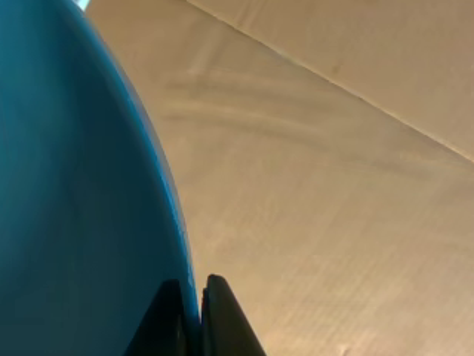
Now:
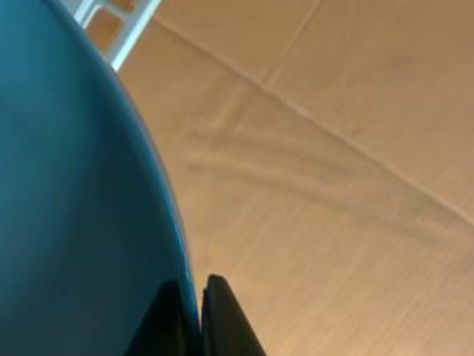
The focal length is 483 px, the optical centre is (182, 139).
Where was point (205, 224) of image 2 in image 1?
[188, 175]
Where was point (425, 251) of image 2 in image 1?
[410, 184]
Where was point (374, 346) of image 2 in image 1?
[363, 283]
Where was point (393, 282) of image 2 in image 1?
[379, 218]
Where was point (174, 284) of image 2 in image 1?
on the gripper
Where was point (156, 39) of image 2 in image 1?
out of view
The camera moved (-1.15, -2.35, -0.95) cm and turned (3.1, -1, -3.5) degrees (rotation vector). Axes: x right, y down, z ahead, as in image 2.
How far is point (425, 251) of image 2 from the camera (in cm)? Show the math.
Same point in image 1: (410, 184)
Lens distortion: small
Without the rotation = (410, 184) rotated by (-3.1, 1, 3.5) degrees = (418, 225)
Shift in y = 225 − 251 = -26 px
Pixels from centre = 225 − 139 = 86 px
Depth = (focal length × move down − pixels from centre × move ahead) ÷ shift = (483 × (-2.35) − 86 × (-0.95)) ÷ (-26) = (-1135.05 − (-81.7)) ÷ (-26) = -1053.35 ÷ (-26) = 40.5 cm
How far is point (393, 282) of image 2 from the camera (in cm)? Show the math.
Same point in image 1: (379, 218)
Lens distortion: small
Without the rotation = (379, 218) rotated by (-3.1, 1, 3.5) degrees = (385, 258)
Shift in y = 258 − 282 = -24 px
Pixels from centre = 258 − 139 = 119 px
Depth = (focal length × move down − pixels from centre × move ahead) ÷ shift = (483 × (-2.35) − 119 × (-0.95)) ÷ (-24) = (-1135.05 − (-113.05)) ÷ (-24) = -1022 ÷ (-24) = 42.6 cm
